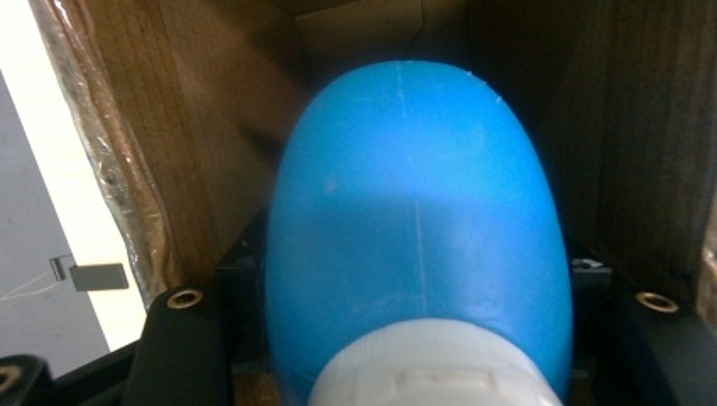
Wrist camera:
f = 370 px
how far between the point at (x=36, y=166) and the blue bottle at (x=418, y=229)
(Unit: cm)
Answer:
33.7
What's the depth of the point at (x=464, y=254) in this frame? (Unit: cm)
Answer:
6.4
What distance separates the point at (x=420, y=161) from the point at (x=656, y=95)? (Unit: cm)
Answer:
4.6
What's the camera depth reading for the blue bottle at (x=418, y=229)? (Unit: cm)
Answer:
6.5
